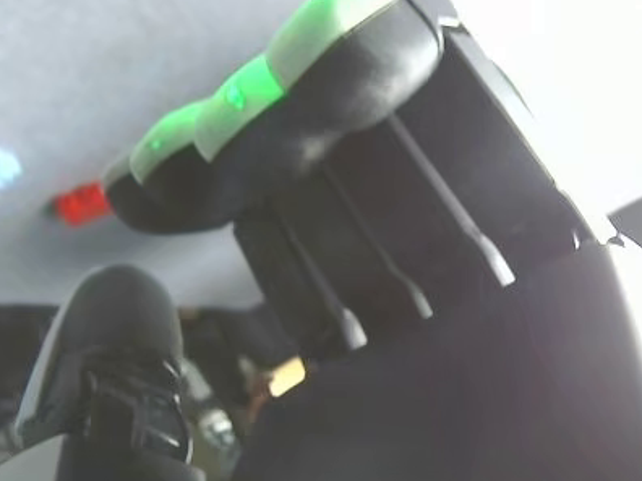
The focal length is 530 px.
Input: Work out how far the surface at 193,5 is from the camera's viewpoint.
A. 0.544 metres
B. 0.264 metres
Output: B
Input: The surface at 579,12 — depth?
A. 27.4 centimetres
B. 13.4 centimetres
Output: A
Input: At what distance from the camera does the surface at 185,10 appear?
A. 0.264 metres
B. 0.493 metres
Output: A
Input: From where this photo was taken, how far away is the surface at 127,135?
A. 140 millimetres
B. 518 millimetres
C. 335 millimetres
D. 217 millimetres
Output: C
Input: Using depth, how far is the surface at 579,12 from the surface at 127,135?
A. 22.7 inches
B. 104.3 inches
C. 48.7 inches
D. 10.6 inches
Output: D
